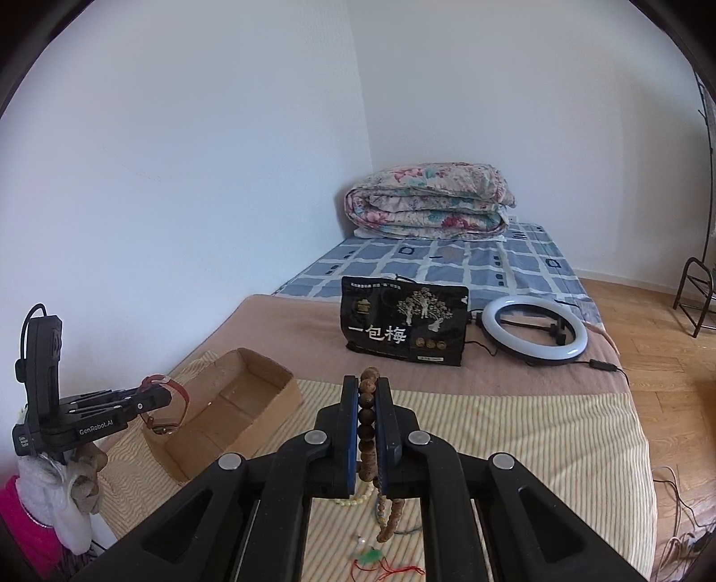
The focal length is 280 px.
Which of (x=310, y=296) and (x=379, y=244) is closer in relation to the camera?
(x=310, y=296)

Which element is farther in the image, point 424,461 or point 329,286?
point 329,286

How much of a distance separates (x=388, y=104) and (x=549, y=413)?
1664 mm

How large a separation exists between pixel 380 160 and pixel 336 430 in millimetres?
1696

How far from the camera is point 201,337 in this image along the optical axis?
652mm

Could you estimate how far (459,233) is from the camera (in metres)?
1.104

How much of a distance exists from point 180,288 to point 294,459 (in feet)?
2.221

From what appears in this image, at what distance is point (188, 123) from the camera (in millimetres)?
477

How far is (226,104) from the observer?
0.560m

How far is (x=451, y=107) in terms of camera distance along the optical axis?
115.9 centimetres

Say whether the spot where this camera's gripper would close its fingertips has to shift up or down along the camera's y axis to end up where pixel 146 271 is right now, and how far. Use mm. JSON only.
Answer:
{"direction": "up", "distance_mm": 125}

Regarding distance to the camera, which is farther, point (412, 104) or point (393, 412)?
point (412, 104)

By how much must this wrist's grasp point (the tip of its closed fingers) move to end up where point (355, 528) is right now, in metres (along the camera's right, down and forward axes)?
(-0.007, 0.225, 0.126)

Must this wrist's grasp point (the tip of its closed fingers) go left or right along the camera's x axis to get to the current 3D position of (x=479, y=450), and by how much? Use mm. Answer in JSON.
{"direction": "right", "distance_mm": 163}

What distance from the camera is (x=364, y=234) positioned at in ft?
4.119

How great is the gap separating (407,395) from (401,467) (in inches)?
14.98

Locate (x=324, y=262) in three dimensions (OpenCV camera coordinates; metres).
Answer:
(-0.145, -0.194, 1.087)

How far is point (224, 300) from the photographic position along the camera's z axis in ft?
2.360

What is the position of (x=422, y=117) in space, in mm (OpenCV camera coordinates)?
(353, -1099, 1253)

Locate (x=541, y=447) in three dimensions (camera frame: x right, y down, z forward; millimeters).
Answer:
(257, 194, 293)

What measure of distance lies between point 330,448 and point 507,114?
169.1cm

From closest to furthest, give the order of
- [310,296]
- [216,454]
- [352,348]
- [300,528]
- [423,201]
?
[300,528] → [216,454] → [352,348] → [310,296] → [423,201]

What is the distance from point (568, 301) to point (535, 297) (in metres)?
0.109

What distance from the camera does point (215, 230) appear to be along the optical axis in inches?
25.77

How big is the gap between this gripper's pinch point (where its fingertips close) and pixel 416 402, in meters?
0.321

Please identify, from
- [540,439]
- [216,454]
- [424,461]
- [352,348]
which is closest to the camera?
[424,461]

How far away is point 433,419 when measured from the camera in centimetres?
38.6
